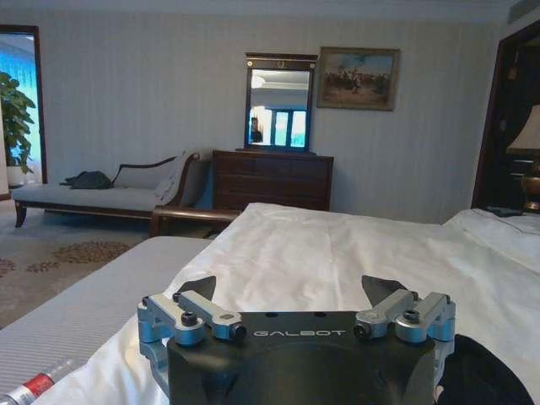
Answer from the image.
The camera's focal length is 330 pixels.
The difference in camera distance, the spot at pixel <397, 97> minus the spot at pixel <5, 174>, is -97 centimetres.
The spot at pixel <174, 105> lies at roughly 357 centimetres from the camera.
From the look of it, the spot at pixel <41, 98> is 368 centimetres from the camera.
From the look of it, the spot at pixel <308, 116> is 344 centimetres from the camera.
